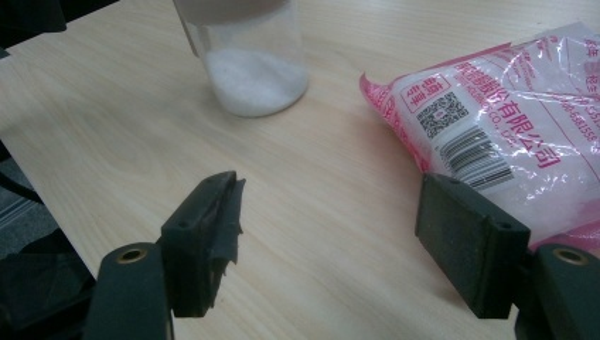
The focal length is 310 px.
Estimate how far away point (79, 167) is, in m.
0.240
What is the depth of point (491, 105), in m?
0.137
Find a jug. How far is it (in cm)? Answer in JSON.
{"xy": [251, 67], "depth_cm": 21.2}
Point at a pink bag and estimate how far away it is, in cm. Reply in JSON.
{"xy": [497, 119], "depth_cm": 13.3}
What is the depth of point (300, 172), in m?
0.200
